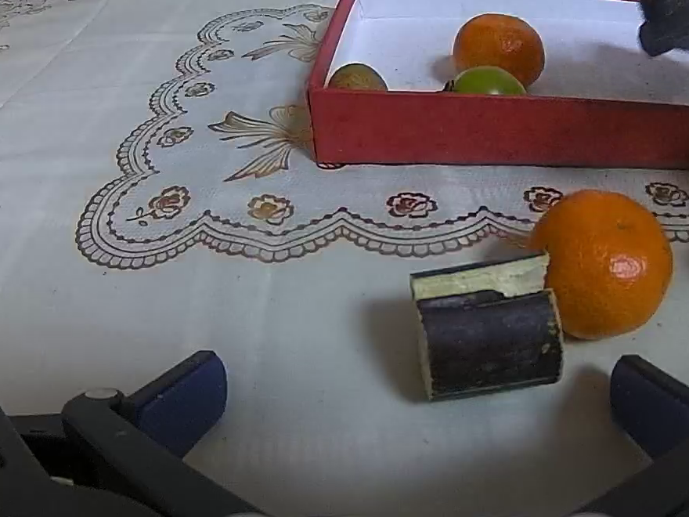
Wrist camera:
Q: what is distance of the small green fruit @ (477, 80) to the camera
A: 22.4 cm
